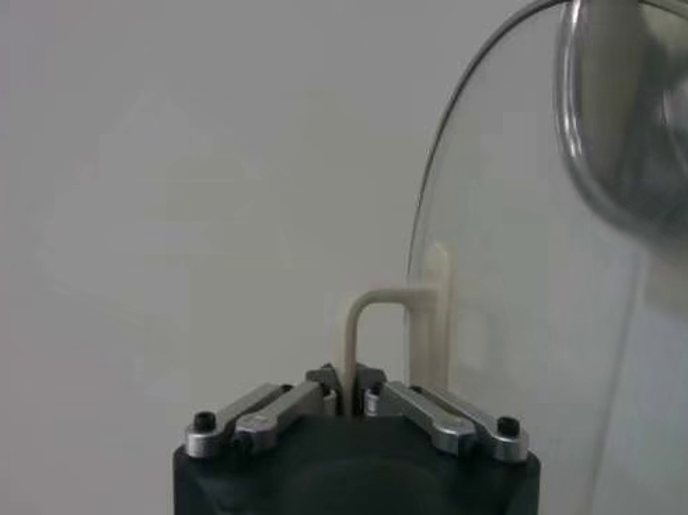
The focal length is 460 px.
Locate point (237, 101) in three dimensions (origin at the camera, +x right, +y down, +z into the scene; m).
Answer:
(-0.124, -0.180, 0.527)

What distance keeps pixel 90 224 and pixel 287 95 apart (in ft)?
0.94

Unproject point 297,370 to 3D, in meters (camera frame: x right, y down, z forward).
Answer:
(-0.058, 0.140, 0.571)

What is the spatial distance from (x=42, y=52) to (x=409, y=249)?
48.0cm

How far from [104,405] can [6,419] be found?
0.14 m

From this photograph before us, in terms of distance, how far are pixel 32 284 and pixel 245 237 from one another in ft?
0.91

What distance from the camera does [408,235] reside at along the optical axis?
1.793ft

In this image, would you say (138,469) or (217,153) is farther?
(138,469)

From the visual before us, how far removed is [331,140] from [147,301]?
29.9 centimetres

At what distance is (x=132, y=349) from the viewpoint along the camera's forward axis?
57.1 centimetres

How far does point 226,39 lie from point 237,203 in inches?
7.28

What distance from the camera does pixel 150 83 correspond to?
515 mm

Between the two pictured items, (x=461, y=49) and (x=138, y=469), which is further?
(x=138, y=469)

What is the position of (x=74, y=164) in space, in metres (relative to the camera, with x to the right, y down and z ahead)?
(-0.321, -0.111, 0.534)

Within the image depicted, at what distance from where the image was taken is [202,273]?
21.91 inches

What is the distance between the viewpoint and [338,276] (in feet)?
1.82

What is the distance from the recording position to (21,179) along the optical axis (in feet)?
1.76

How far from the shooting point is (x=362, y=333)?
56.8 cm

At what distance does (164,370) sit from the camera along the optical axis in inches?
22.61

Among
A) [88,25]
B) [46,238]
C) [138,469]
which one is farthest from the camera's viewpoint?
[138,469]

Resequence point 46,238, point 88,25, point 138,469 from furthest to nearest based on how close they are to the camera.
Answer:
1. point 138,469
2. point 46,238
3. point 88,25

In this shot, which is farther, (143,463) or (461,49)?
(143,463)

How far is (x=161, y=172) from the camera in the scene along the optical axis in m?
0.54
